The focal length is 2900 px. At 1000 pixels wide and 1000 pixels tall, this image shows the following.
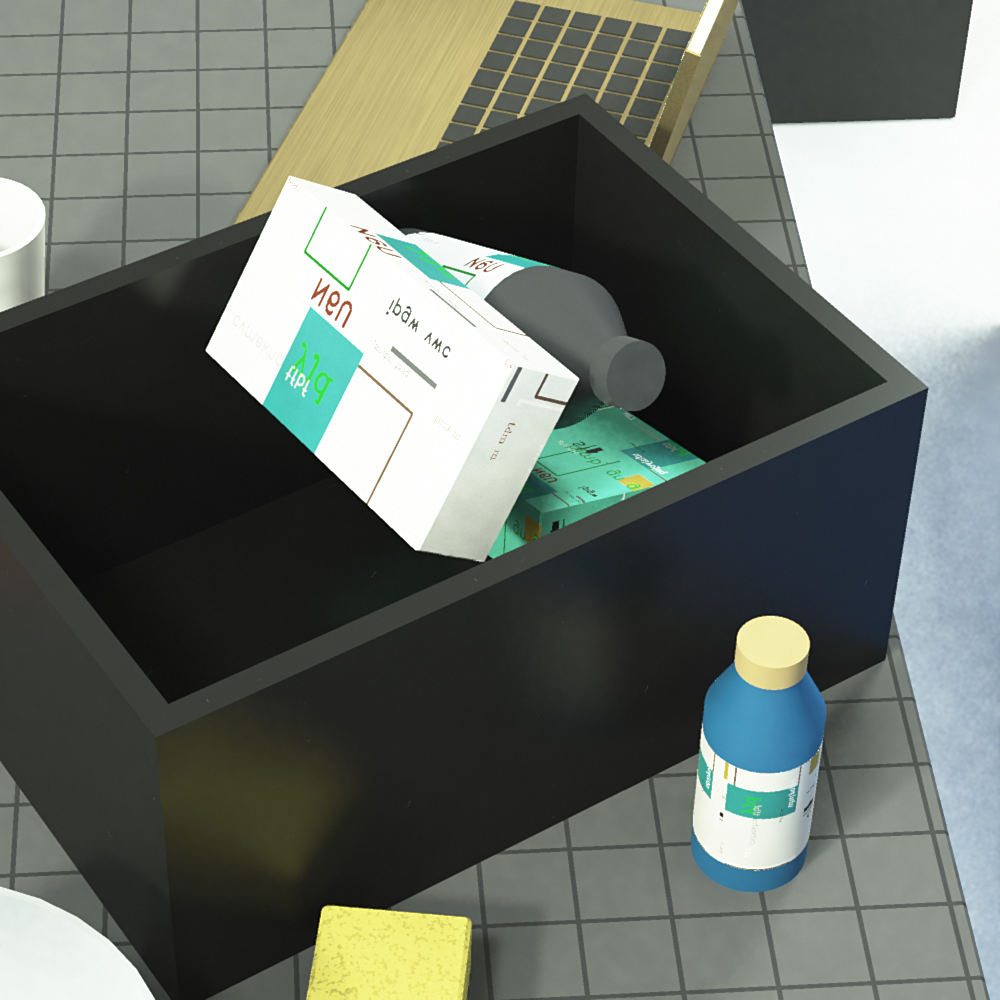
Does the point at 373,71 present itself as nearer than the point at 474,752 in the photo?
No

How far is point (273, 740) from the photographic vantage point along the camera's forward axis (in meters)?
1.142

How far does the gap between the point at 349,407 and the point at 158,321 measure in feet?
0.413

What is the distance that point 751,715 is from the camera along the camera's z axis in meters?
1.204

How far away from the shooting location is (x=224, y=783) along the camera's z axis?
1.141m

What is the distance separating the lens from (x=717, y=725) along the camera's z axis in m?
1.215

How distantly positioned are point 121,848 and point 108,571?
0.235 metres

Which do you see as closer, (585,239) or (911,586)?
(585,239)

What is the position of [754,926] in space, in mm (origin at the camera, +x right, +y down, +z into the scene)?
(110, 184, 1255)

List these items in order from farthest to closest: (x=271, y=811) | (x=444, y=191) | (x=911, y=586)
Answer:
1. (x=911, y=586)
2. (x=444, y=191)
3. (x=271, y=811)

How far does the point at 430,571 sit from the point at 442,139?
1.123ft

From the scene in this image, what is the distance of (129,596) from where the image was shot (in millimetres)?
1391

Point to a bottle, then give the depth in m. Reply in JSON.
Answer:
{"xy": [759, 761], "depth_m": 1.211}

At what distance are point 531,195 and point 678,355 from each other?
4.19 inches

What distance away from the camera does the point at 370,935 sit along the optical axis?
3.934ft

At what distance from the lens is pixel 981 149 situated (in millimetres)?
2707

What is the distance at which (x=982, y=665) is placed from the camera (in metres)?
2.217

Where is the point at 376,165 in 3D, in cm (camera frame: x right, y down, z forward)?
(-6.9, -18.8, 163.3)
